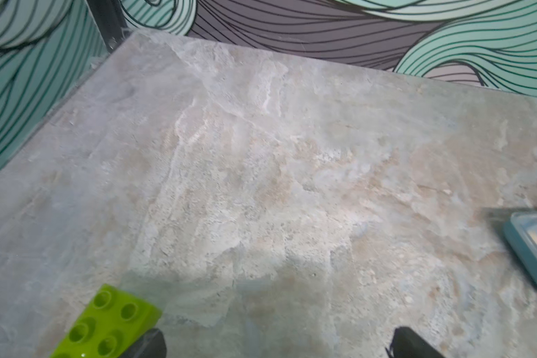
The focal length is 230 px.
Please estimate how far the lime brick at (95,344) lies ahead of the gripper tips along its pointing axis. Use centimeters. The gripper's remaining advance to be level with the lime brick at (95,344) is 1.5cm.
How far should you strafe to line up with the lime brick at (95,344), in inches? The lateral shift required before the jaws line up with the lime brick at (95,344) is 3.8in left.
